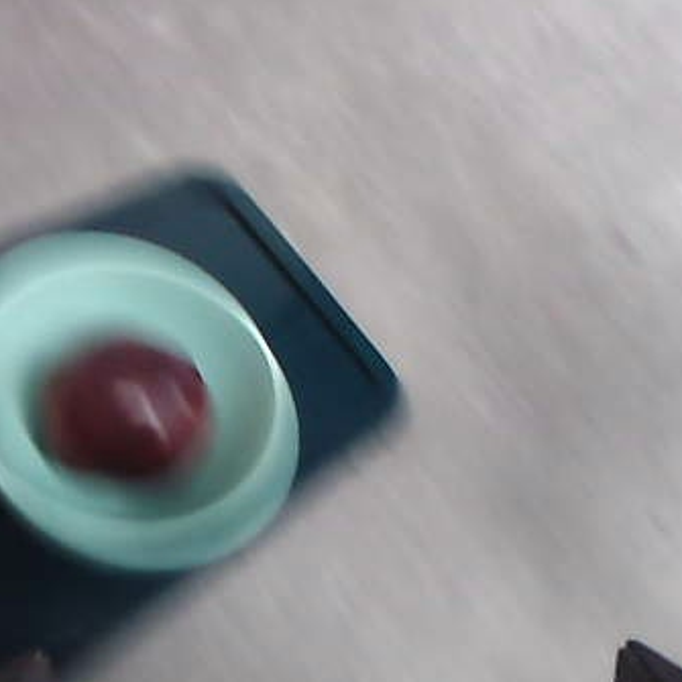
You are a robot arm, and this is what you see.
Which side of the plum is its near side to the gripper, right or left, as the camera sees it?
Right.
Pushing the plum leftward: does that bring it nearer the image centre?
No.
